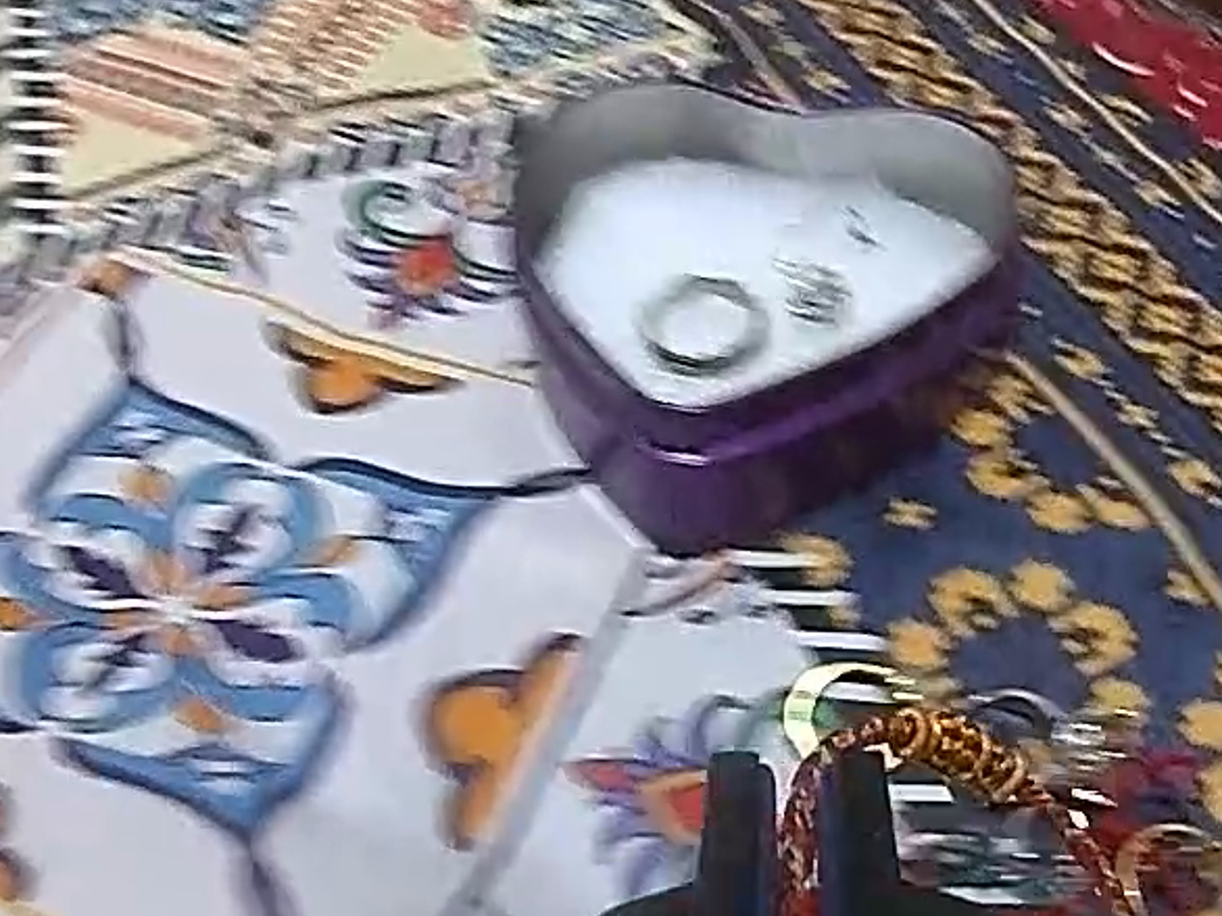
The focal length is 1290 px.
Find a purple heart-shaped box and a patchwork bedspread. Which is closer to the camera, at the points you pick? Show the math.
Purple heart-shaped box: at (701, 476), depth ≈ 20.9 cm
Patchwork bedspread: at (30, 645), depth ≈ 18.2 cm
Depths: 18.2 < 20.9
Closer to the camera: patchwork bedspread
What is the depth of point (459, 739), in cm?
19.1
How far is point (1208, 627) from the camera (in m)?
0.214
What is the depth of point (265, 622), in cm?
20.2
